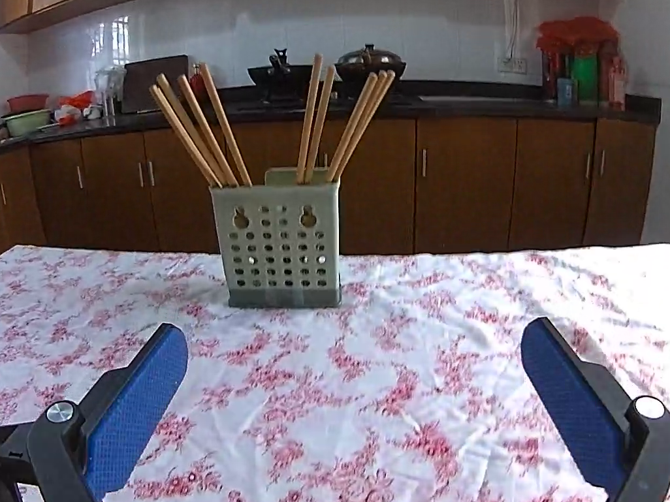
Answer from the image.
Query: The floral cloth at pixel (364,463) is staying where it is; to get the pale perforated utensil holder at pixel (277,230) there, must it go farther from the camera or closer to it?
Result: Closer.
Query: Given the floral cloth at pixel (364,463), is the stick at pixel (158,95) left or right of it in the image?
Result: Left.
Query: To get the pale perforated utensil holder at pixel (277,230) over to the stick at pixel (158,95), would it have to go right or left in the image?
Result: Left.
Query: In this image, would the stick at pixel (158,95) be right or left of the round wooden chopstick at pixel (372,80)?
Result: Left.
